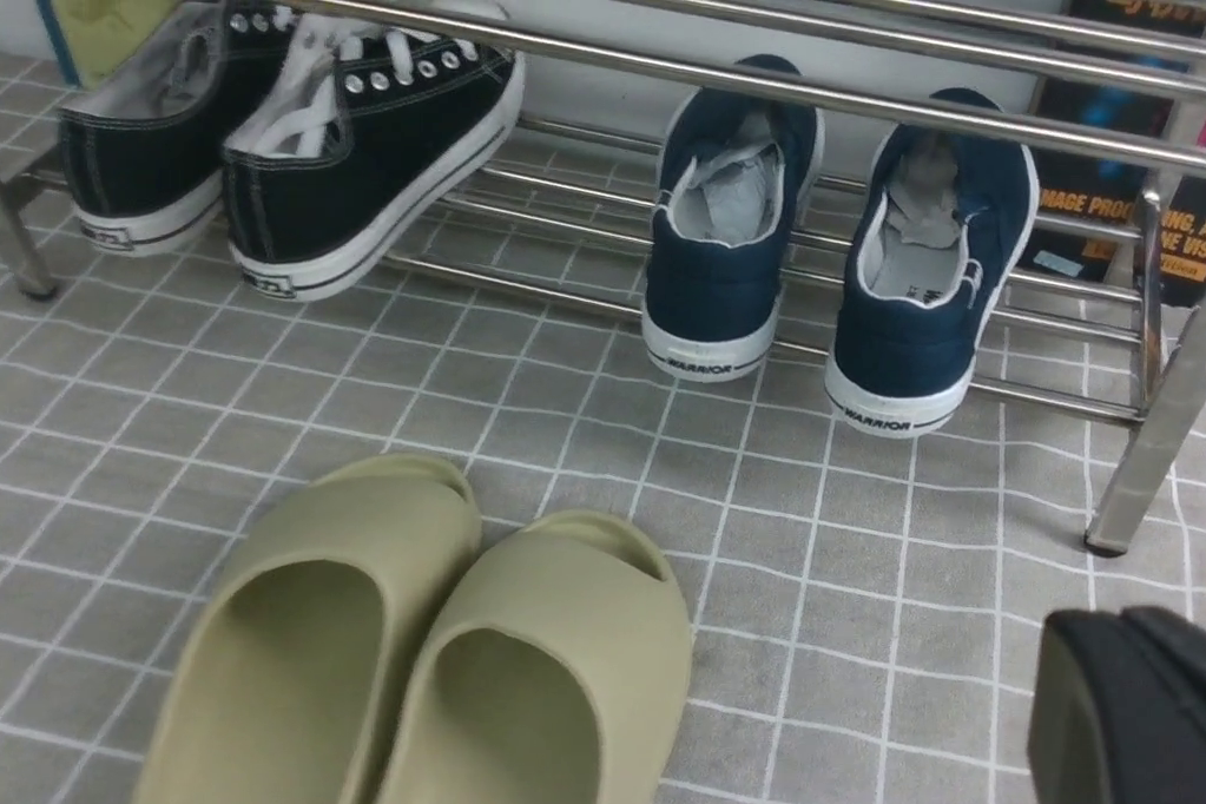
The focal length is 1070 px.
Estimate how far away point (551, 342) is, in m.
0.671
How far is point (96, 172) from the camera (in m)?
0.554
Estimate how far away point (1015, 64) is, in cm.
48.8
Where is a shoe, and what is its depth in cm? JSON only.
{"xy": [740, 157], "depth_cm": 58.2}
